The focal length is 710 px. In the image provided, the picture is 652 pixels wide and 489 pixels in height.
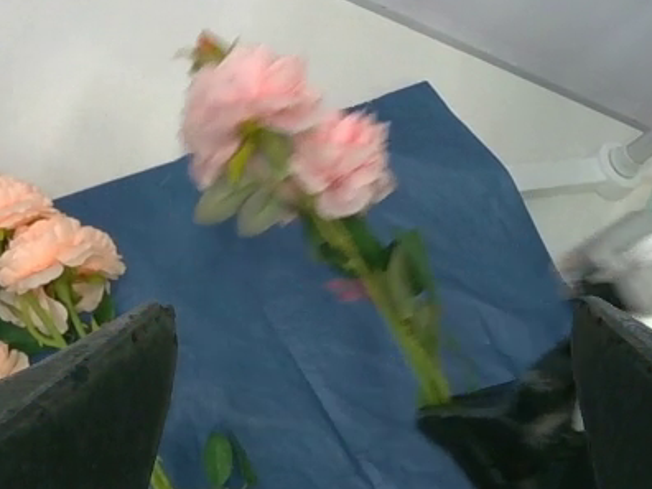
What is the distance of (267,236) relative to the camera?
21.65 inches

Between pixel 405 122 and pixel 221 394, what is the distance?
0.311m

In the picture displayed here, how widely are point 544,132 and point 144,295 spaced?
1.487ft

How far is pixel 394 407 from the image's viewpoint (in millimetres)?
519

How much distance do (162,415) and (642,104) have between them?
31.75 inches

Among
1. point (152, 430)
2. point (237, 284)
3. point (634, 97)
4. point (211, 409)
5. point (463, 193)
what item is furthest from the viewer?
point (634, 97)

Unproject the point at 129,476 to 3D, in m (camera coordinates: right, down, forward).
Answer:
(-0.033, 0.039, 0.124)

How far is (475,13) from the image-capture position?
74.1cm

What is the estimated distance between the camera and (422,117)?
2.182ft

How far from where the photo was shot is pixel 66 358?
112 millimetres

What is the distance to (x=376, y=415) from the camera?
0.512m

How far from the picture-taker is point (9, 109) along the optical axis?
1.723 ft

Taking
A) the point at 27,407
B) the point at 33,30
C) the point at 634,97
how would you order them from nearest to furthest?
the point at 27,407 → the point at 33,30 → the point at 634,97

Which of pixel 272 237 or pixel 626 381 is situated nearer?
pixel 626 381

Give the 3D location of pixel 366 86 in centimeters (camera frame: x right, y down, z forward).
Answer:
(3.9, -14.9, 66.8)

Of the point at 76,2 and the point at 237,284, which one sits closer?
the point at 237,284

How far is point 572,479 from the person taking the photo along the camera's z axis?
0.922ft

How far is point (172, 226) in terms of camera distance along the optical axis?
1.722ft

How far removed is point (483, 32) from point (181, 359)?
49.4 cm

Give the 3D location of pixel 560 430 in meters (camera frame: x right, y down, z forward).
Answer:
(0.093, 0.074, 0.277)

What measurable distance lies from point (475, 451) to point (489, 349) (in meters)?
0.235

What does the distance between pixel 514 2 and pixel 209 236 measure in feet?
1.379
